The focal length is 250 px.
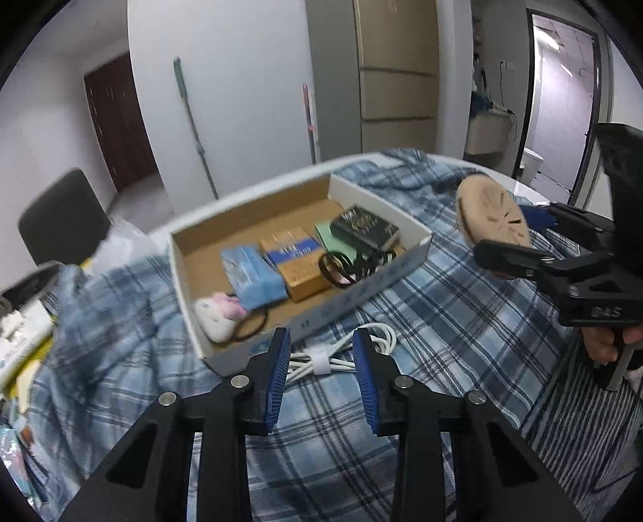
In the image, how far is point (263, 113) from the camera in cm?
112.5

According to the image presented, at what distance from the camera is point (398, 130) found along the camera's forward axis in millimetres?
1023

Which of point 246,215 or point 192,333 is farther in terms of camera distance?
point 246,215

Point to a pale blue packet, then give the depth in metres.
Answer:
(253,273), 0.213 metres

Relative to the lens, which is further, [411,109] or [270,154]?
[270,154]

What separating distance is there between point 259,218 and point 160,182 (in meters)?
3.345

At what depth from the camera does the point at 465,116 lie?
122.5 centimetres

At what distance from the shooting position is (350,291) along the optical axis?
19.5cm

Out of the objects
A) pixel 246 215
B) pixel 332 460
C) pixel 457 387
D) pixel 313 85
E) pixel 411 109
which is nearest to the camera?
pixel 332 460

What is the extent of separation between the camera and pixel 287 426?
0.153m

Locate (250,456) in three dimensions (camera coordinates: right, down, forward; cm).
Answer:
(-4.6, 12.2, 12.4)

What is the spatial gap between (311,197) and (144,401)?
323mm

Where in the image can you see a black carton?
(363,229)

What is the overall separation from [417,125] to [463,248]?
3.648ft

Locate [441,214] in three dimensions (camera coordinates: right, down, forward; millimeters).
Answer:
(174, -82, 322)

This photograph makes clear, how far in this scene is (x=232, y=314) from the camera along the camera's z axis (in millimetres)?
197

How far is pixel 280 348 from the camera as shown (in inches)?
3.75

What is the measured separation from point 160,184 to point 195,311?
3394 millimetres

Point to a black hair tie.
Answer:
(251, 327)

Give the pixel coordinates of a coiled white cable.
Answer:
(337, 355)

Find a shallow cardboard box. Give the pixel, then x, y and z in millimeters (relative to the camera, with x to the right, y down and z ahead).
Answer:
[361,289], at (34, 15, 204)

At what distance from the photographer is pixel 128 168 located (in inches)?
105.18
